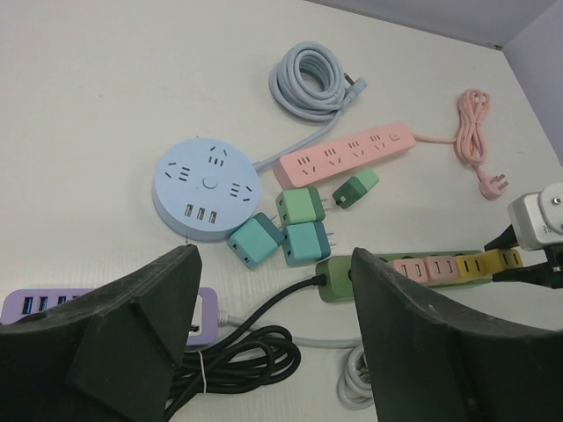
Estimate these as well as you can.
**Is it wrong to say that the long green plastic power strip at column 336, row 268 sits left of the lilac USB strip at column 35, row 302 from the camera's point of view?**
yes

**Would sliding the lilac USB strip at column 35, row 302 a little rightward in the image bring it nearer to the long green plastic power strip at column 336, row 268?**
yes

